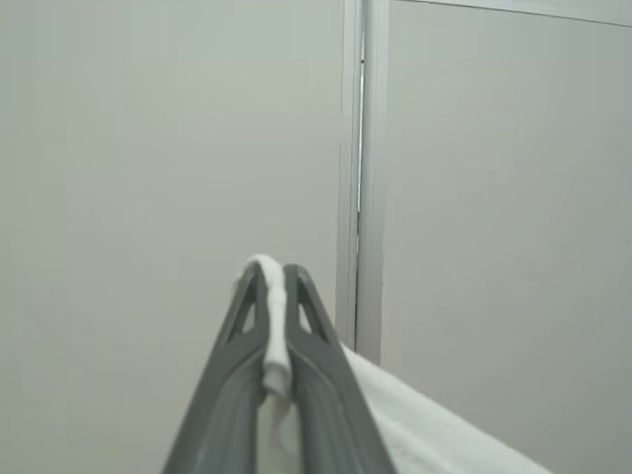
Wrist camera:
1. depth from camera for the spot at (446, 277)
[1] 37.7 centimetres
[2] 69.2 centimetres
[2]
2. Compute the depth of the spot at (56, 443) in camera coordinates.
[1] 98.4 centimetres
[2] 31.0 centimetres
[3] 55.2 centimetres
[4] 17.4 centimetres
[3]
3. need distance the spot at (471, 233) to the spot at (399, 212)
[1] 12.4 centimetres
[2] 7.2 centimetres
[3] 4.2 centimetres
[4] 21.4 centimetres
[1]
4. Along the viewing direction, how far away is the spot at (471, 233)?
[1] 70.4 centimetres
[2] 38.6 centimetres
[1]
